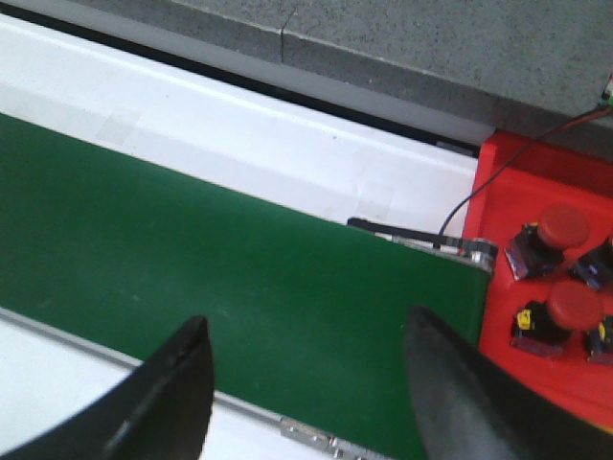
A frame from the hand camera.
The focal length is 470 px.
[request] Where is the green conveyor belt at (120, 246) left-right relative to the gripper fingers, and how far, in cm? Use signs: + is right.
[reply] -14.1
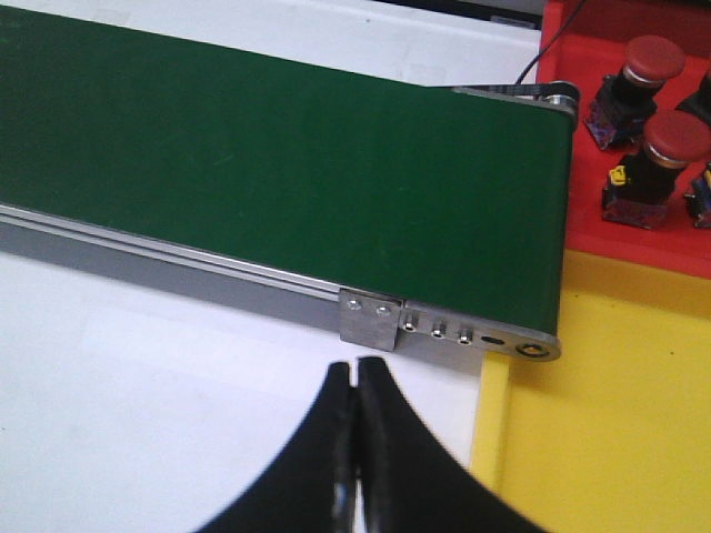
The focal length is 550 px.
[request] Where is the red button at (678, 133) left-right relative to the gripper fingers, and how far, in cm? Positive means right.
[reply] 18.6
